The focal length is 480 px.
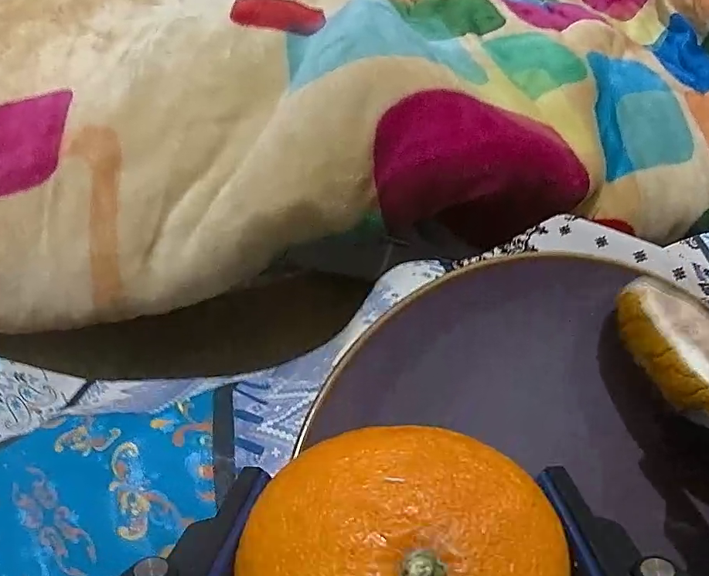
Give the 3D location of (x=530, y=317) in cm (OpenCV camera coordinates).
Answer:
(6.0, 0.9, 15.3)

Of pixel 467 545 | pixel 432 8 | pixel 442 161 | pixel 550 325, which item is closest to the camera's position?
pixel 467 545

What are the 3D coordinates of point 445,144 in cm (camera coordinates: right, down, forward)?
(4.8, -8.0, 25.0)

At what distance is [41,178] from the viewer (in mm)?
270

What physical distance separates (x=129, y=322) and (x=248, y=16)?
25.6 cm

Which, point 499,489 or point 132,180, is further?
point 132,180

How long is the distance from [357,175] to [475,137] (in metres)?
0.07

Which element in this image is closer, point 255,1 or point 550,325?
point 550,325

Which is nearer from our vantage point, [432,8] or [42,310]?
[42,310]

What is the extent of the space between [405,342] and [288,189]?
0.15 meters

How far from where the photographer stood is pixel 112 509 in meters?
0.12

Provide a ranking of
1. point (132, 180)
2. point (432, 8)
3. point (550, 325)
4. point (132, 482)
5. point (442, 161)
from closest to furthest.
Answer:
point (132, 482), point (550, 325), point (442, 161), point (132, 180), point (432, 8)

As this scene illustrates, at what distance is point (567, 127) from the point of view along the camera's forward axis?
31.5 cm

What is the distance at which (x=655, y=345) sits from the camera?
12.6 centimetres

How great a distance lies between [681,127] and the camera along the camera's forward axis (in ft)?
1.12

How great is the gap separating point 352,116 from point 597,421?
203 mm

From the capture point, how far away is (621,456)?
0.13 metres

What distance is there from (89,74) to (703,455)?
0.43 m

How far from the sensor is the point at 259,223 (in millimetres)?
262

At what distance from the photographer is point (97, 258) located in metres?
0.27

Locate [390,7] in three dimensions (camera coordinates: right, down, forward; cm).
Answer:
(2.3, -23.9, 35.0)

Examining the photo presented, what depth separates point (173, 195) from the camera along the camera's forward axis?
277 mm

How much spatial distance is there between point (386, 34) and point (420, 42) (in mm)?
33
